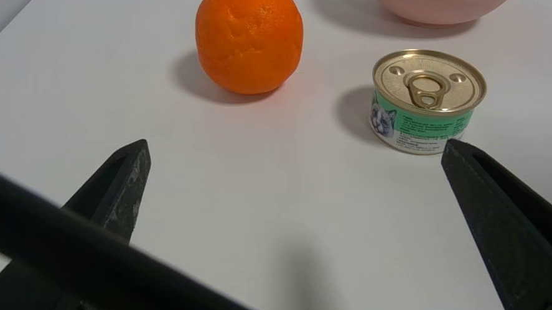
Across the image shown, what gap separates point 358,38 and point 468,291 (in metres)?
0.235

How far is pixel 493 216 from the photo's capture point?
98 millimetres

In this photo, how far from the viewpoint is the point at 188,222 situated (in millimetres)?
214

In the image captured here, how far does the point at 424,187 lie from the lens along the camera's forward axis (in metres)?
0.230

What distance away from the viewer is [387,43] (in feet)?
1.129

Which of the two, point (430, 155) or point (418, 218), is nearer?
point (418, 218)

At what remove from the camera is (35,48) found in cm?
35.0

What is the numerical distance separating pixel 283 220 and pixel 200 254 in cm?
4.7

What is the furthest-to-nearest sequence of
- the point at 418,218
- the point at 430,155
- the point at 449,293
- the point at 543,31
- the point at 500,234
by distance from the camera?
the point at 543,31 > the point at 430,155 > the point at 418,218 > the point at 449,293 > the point at 500,234

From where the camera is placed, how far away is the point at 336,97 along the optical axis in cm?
29.2

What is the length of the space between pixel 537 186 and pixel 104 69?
0.315 meters

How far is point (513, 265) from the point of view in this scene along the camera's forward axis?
0.294 feet

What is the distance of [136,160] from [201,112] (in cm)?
17.9

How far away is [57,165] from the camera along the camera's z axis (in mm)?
246

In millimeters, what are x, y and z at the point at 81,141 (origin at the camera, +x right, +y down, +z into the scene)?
(-129, -9, 261)

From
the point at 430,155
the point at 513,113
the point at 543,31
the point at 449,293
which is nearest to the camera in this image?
the point at 449,293

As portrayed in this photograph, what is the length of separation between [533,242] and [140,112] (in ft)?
0.831

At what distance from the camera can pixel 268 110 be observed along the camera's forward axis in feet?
0.926

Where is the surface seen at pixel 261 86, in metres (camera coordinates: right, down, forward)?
(-0.010, -0.046, 0.273)

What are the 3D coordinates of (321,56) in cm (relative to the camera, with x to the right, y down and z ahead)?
(3.7, -8.1, 33.3)

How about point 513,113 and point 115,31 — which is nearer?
point 513,113

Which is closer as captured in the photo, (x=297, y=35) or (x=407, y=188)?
(x=407, y=188)

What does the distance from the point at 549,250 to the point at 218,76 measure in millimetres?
221
